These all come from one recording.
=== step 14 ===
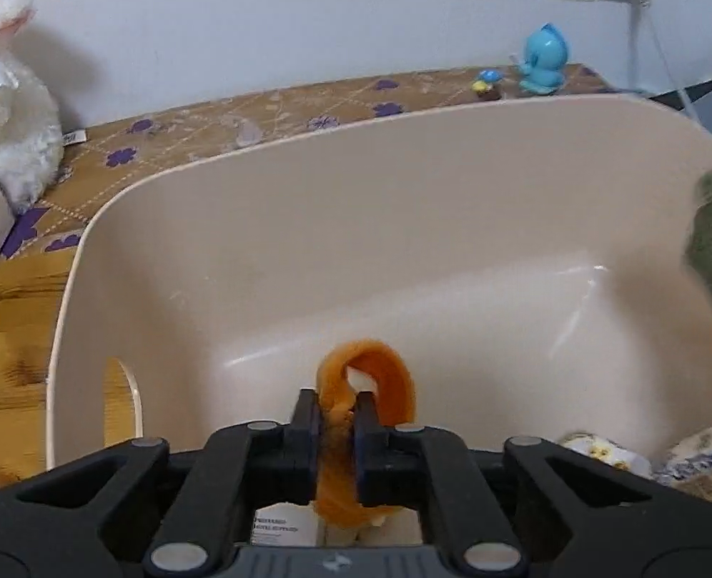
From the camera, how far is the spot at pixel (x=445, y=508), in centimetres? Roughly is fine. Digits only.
7
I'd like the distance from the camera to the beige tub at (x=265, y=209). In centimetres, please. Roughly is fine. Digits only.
24
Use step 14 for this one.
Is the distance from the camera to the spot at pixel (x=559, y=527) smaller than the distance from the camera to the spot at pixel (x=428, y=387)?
Yes.
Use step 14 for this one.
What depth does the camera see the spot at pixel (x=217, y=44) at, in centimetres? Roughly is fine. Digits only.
48
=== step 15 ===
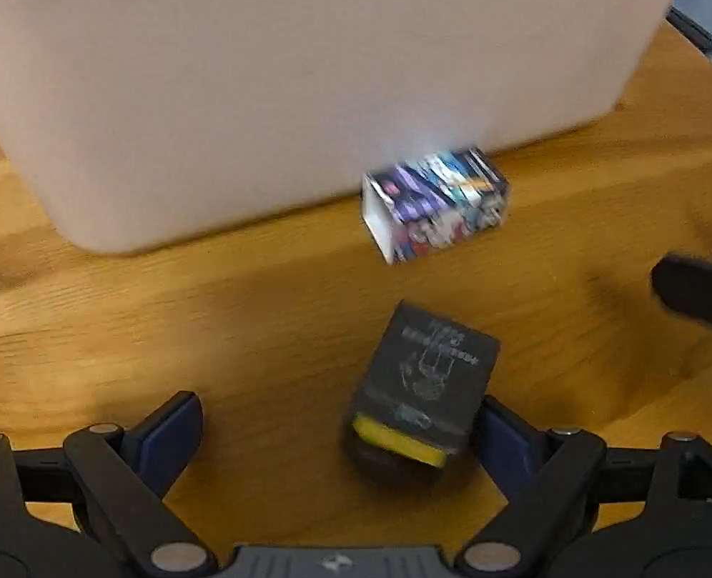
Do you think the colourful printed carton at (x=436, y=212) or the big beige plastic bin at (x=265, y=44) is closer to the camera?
big beige plastic bin
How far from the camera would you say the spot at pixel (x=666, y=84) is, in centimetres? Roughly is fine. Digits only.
29
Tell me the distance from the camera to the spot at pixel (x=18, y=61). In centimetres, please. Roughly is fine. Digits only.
10
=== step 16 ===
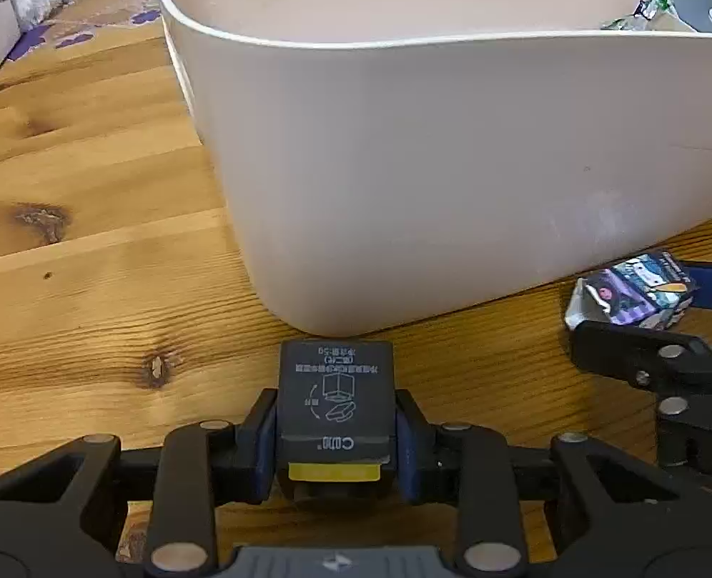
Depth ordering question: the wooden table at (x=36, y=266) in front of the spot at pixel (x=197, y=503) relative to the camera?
No.
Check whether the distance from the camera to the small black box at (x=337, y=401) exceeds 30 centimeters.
No.
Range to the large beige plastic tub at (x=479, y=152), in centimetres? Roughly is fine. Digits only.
12
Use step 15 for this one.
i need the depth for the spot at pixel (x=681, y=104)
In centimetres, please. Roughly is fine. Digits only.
28
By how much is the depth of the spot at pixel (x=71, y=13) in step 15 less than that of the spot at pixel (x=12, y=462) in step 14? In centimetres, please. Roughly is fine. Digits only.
15
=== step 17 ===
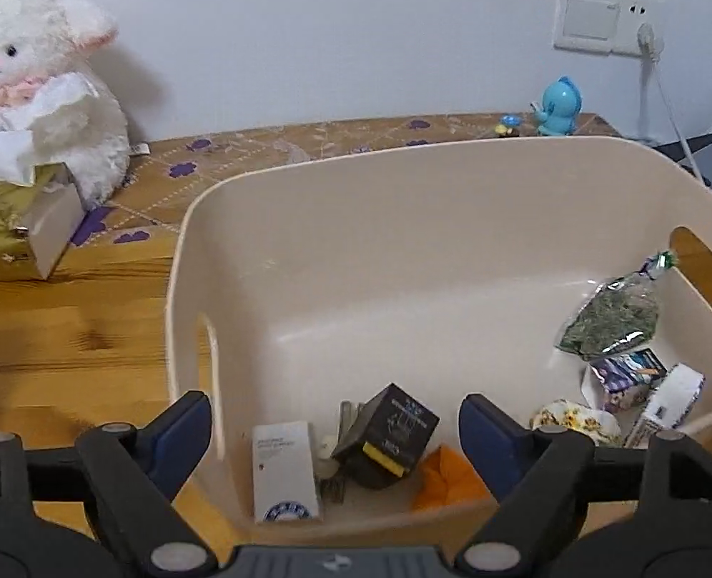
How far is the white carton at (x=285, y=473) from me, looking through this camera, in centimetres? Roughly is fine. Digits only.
26
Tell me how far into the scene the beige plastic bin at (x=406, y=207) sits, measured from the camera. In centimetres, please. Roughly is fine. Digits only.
32
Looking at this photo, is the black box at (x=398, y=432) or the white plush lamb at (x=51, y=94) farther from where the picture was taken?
white plush lamb
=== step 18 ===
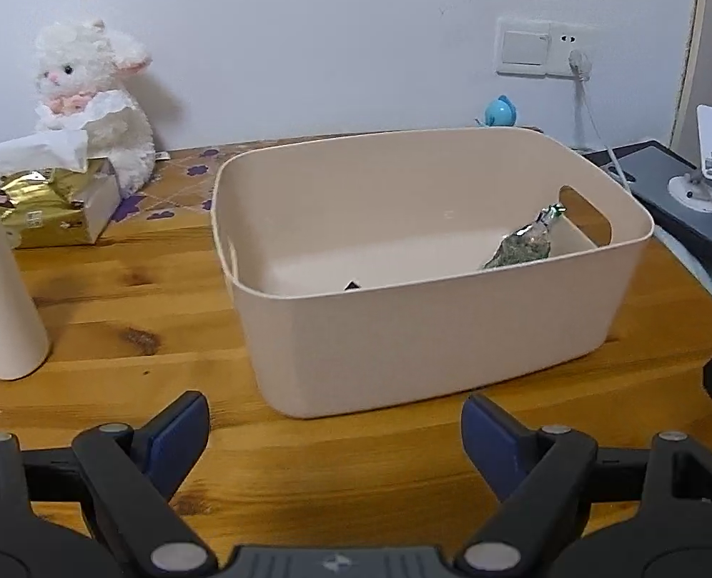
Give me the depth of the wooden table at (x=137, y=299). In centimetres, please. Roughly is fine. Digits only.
46
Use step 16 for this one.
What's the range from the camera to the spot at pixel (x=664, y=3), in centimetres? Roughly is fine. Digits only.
26
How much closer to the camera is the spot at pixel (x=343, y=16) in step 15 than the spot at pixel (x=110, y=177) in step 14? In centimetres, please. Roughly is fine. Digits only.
30
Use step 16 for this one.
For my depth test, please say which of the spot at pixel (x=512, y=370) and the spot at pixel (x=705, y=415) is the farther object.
spot at pixel (x=512, y=370)
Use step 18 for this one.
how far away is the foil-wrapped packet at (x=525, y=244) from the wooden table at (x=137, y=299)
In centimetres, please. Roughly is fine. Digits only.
36
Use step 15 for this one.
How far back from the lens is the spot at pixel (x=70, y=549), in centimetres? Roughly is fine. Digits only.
6
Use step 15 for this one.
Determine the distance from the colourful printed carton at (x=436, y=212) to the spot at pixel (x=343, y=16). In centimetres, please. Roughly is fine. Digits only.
8
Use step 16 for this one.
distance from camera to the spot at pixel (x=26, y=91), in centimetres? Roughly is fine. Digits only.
30
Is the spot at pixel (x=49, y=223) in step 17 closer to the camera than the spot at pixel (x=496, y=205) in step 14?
No.
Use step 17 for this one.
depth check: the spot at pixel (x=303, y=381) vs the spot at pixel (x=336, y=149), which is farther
spot at pixel (x=336, y=149)
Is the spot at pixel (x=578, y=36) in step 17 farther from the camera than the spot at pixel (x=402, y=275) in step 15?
Yes.
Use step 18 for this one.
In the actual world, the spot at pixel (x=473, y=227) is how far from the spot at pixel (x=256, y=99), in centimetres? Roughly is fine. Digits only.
38
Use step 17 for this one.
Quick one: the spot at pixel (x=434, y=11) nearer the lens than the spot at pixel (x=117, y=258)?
No.
